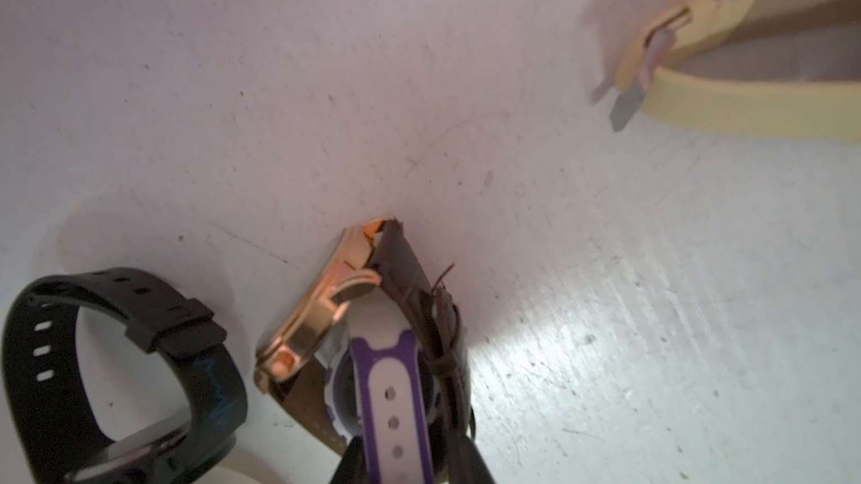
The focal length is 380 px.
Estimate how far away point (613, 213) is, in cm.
9.8
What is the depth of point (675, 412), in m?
0.112
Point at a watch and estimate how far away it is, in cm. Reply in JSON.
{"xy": [99, 480], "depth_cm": 9.4}
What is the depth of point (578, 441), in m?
0.119
